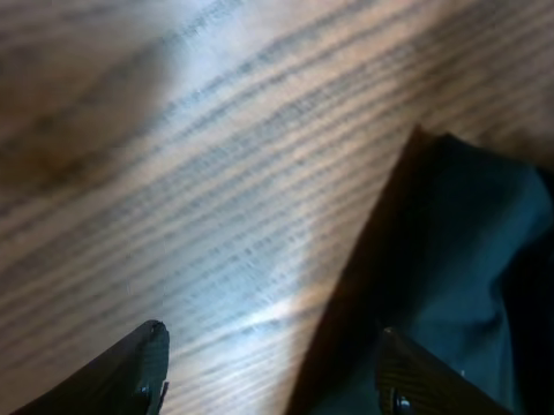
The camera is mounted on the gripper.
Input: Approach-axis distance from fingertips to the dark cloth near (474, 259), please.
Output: 4.8 cm
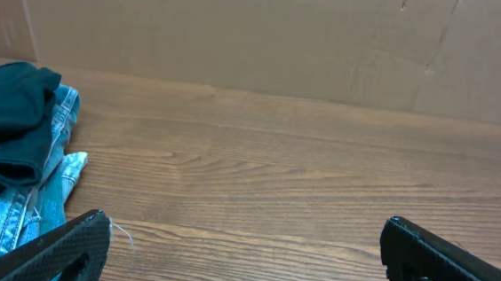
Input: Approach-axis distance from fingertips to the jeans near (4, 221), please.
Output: 7.8 cm
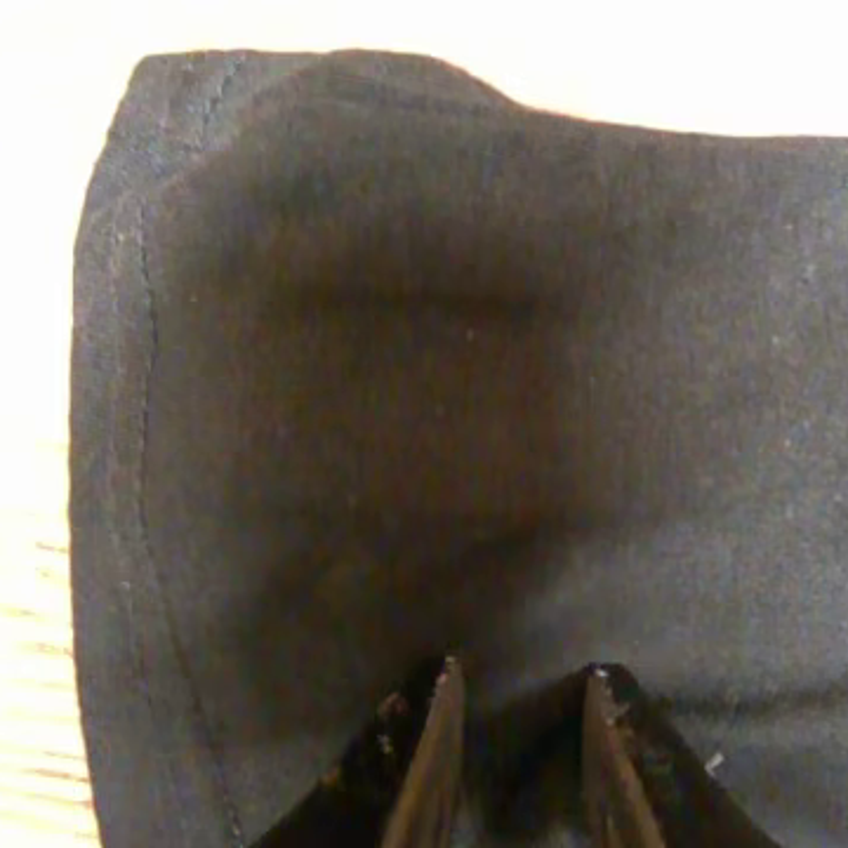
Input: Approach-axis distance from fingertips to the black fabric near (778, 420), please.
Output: 2.4 cm
